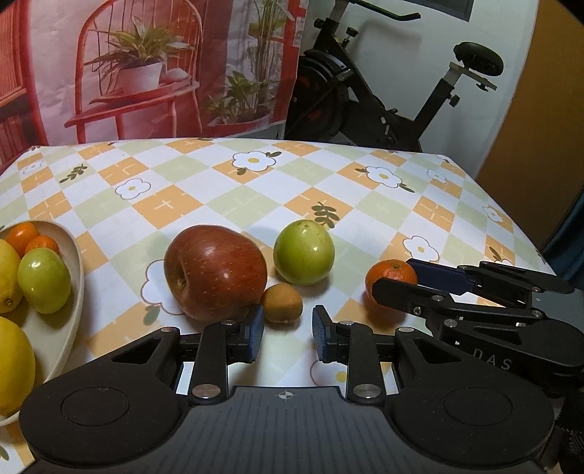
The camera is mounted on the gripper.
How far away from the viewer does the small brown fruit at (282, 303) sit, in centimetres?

17.0 cm

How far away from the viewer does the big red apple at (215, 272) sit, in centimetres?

14.4 cm

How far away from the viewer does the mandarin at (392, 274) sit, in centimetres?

17.7 cm

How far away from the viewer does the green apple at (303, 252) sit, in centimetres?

18.5 cm

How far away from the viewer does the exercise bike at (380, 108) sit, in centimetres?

87.4 cm

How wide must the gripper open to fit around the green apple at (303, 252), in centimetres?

4.4 cm

